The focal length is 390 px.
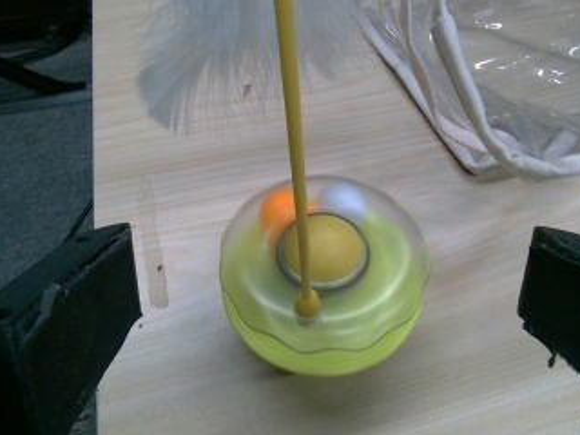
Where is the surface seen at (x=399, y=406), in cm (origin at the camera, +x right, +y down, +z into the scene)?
(5.0, 8.7, 17.9)

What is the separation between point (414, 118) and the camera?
28.0 centimetres

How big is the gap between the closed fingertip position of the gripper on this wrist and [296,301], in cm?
3.8

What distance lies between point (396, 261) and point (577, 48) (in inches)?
12.38

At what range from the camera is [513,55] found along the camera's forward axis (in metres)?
0.32

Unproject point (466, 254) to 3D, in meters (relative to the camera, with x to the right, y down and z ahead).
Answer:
(0.101, 0.021, 0.223)

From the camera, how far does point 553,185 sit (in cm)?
25.1

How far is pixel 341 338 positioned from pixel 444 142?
0.18 meters

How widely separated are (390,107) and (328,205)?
15.3cm

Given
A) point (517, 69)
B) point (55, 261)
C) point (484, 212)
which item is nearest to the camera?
point (55, 261)

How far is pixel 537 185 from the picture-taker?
0.25 m

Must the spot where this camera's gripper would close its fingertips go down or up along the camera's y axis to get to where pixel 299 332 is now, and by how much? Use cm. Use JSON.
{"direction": "down", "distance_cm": 3.5}

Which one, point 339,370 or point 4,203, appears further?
point 4,203

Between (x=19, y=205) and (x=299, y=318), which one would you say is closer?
(x=299, y=318)

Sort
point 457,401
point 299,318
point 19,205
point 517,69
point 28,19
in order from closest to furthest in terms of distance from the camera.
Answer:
point 299,318 → point 457,401 → point 517,69 → point 19,205 → point 28,19

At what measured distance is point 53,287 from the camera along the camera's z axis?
65 mm

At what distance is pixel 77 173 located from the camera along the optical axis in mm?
1036

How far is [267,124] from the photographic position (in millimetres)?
275

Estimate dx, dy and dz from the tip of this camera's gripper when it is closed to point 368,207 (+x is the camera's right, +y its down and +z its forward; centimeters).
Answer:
(2.3, -1.1, 5.3)

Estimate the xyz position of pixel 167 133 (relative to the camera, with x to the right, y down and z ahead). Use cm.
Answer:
(-8.4, -5.8, 26.9)

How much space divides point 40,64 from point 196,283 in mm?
1429

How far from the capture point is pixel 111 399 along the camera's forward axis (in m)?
0.18

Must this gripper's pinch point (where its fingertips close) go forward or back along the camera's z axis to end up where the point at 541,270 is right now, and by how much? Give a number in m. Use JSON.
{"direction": "back", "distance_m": 0.030}

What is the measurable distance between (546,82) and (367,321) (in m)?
0.28

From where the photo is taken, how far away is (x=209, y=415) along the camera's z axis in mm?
175

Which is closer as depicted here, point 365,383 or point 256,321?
point 256,321

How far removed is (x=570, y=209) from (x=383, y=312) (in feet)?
0.57
